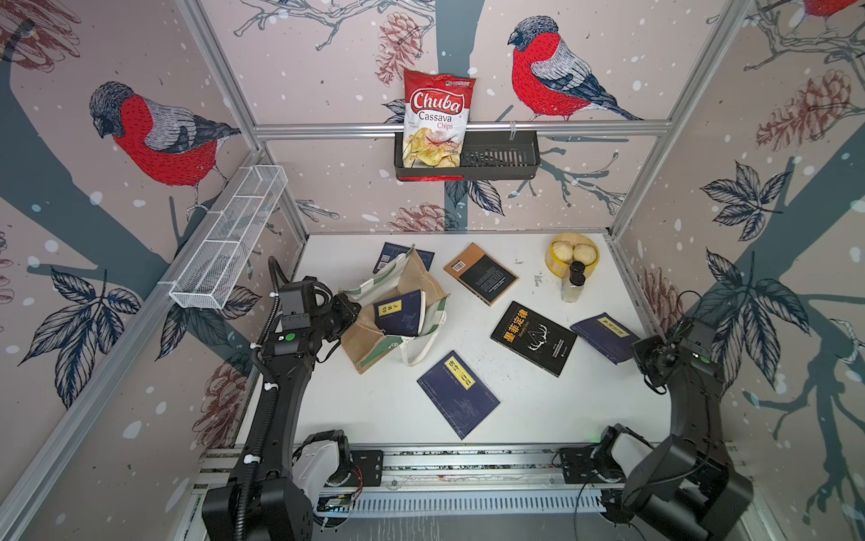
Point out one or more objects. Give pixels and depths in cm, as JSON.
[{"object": "black book with gold title", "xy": [548, 345], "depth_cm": 92.5}, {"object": "black wire basket shelf", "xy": [500, 155], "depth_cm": 95.8}, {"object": "yellow bowl with buns", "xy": [562, 249], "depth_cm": 109.5}, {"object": "red Chuba cassava chips bag", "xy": [436, 105], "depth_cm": 83.9}, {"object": "brown and black book", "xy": [473, 267], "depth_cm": 111.5}, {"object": "aluminium base rail", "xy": [511, 481], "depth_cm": 73.1}]
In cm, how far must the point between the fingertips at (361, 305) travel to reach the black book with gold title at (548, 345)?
53.0
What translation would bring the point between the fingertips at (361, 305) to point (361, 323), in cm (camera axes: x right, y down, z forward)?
1.1, 3.5, -4.8
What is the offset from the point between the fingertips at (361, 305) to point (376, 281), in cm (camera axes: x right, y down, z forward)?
3.6, -6.0, 0.5
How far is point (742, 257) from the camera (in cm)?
73.5
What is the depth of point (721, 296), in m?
0.795
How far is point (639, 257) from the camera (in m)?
1.129
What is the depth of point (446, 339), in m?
0.958
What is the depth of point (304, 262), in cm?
117.6
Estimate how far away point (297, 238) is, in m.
1.253
